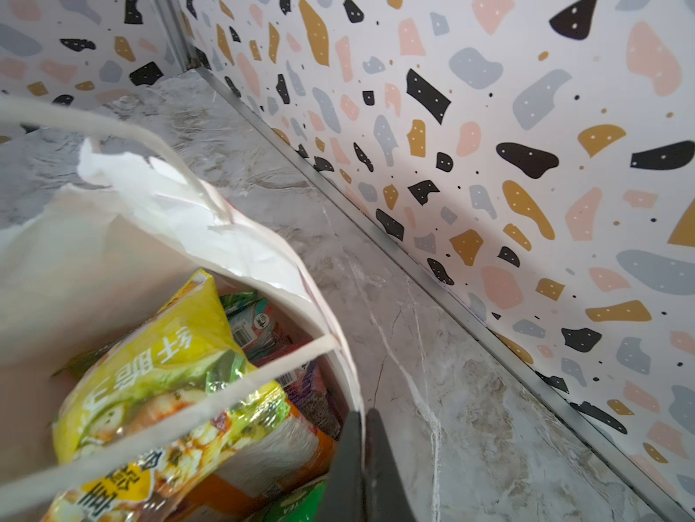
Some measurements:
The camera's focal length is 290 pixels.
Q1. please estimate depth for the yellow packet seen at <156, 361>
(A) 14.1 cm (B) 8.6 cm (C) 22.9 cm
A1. (A) 14.1 cm

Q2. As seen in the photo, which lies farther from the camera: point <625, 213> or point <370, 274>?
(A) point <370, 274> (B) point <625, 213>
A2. (A) point <370, 274>

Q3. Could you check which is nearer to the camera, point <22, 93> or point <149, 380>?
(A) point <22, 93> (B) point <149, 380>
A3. (B) point <149, 380>

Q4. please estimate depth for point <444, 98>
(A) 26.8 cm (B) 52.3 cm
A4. (A) 26.8 cm

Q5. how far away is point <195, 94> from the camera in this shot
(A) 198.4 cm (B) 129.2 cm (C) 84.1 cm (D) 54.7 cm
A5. (D) 54.7 cm

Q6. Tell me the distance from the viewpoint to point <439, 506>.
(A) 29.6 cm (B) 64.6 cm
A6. (A) 29.6 cm

